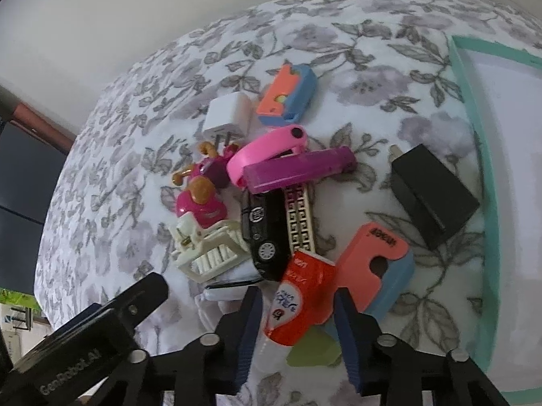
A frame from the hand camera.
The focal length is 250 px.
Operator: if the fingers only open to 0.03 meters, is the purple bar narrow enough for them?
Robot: Yes.
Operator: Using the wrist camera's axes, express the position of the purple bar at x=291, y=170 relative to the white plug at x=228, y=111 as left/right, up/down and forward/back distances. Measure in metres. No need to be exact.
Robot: Right: 0.06 meters, down: 0.07 meters, back: 0.05 meters.
